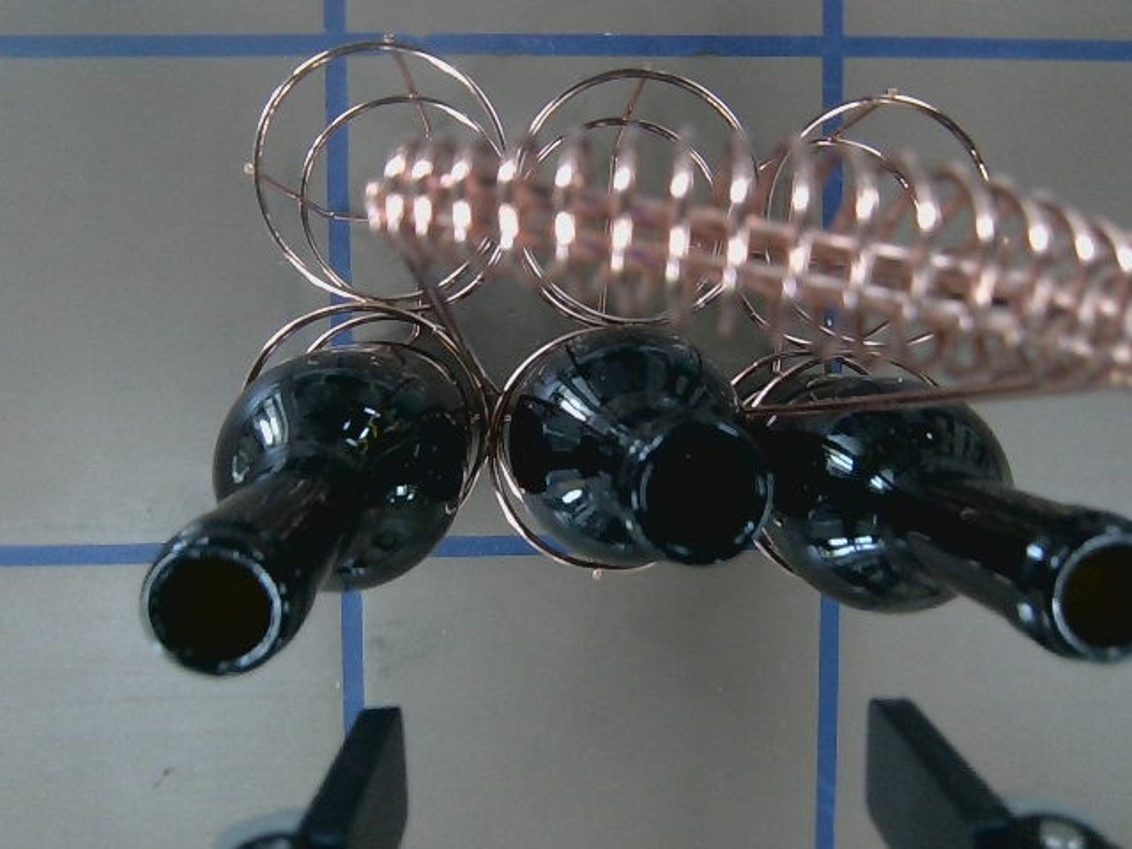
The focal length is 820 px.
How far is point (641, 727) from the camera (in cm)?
41.0
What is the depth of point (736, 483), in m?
0.148
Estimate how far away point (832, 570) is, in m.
0.247
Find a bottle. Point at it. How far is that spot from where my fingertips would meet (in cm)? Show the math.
Where the fingertips would meet: pixel (631, 726), depth ≈ 16.0 cm
Bottle: pixel (630, 458), depth ≈ 15.1 cm
Ahead = object depth - fingertip depth = 15.1 - 16.0 = -0.9 cm
Right of the fingertips ≈ -0.1 cm
Down from the fingertips ≈ -5.3 cm
Total distance = √(ahead² + right² + down²) = √((-0.9)² + (-0.1)² + (-5.3)²) = 5.4 cm
